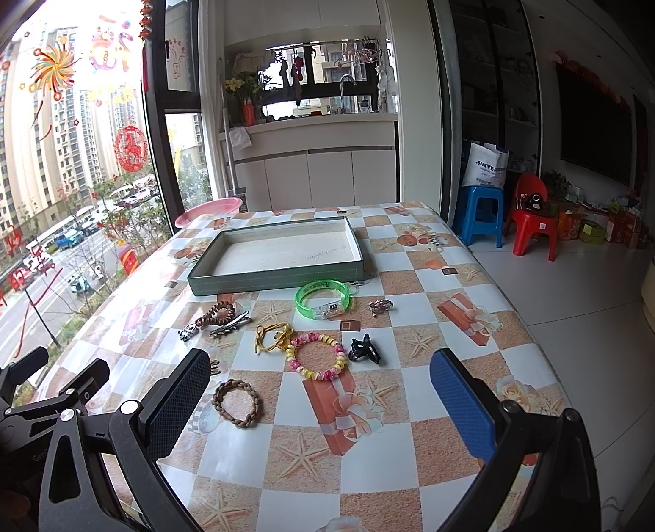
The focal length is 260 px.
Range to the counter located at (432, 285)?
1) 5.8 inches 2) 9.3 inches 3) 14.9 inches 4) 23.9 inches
3

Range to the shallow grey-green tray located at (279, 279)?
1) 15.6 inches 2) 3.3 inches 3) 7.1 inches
1

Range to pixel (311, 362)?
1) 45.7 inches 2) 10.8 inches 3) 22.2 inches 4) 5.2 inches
2

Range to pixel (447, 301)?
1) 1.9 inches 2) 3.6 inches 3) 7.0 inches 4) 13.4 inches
4

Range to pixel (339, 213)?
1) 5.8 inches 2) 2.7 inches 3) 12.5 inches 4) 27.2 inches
4

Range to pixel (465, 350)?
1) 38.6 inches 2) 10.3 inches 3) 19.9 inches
2

